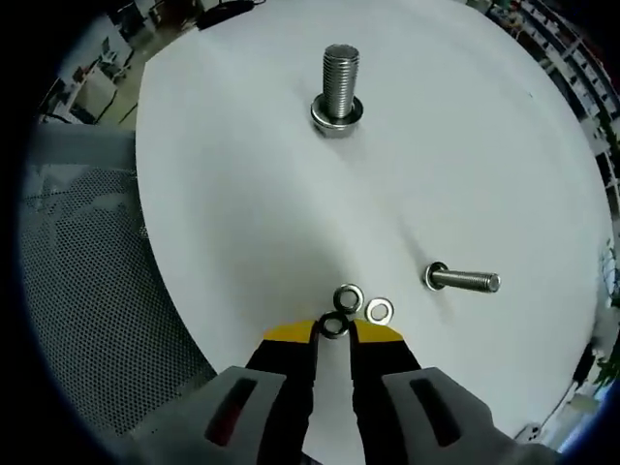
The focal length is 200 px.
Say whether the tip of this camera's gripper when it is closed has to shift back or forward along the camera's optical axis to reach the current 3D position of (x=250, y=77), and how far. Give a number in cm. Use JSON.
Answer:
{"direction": "forward", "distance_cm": 2.3}

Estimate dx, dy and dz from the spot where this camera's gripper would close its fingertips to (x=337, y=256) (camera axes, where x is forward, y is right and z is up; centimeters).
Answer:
(0.1, -0.3, 4.0)

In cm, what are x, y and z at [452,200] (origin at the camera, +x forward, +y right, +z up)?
(13.5, 9.9, 2.5)

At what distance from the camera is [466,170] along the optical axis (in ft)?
0.455

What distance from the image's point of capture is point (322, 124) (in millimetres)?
127

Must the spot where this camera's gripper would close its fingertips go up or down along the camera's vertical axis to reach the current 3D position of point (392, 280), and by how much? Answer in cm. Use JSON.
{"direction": "up", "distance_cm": 2.4}

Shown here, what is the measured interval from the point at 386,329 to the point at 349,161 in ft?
0.360

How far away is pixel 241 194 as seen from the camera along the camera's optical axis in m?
0.134

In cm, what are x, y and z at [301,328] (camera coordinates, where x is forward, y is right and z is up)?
(9.5, -1.2, -4.8)

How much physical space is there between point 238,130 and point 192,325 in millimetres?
158

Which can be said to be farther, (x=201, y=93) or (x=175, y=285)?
(x=201, y=93)

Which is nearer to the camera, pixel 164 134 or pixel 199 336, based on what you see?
pixel 199 336

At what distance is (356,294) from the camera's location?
12.5 cm

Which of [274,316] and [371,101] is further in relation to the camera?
[371,101]

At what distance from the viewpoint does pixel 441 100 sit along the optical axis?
149 millimetres

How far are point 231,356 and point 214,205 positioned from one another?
0.364 feet

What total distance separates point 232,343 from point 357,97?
217mm

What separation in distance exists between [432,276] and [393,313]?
0.035 m

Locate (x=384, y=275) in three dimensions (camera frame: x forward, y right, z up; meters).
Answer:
(0.128, 0.038, -0.028)

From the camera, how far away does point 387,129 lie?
0.142 metres

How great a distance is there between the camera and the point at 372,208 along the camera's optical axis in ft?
0.437

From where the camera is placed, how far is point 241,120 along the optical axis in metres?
0.142

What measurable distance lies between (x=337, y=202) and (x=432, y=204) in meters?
0.070

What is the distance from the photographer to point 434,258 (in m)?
0.129

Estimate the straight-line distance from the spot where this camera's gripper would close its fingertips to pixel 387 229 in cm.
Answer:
6.5
